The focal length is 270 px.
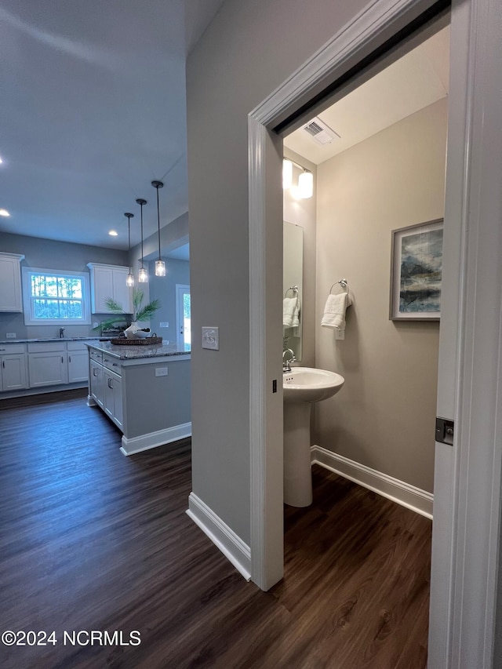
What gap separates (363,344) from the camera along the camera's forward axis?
6.74 feet

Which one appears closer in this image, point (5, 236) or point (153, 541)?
point (153, 541)

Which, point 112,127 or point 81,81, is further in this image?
point 112,127

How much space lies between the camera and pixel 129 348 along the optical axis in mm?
3143

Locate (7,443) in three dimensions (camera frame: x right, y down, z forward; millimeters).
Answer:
(-2547, 1140, 2842)

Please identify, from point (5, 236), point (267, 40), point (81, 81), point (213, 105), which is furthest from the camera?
point (5, 236)

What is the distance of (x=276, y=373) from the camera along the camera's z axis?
1247mm

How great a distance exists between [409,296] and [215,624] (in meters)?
2.00

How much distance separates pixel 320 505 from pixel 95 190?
4.11m

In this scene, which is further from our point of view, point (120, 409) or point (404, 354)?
point (120, 409)

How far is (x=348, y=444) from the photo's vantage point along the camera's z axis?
7.14ft

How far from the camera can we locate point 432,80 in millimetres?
1483

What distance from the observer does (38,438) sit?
2965 mm

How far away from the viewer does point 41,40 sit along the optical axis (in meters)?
1.49

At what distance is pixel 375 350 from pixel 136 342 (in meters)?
2.76

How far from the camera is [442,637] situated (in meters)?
0.69

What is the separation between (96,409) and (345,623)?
3.85 meters

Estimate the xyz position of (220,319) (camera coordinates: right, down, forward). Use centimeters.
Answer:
(-16, -8, 144)

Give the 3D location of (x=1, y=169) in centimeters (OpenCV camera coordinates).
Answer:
(-260, -171, 283)

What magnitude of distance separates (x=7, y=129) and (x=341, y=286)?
2996 mm

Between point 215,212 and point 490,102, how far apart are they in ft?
3.67

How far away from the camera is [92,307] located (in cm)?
560

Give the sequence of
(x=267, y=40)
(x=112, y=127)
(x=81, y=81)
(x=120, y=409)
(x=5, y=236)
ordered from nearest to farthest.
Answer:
(x=267, y=40) < (x=81, y=81) < (x=112, y=127) < (x=120, y=409) < (x=5, y=236)
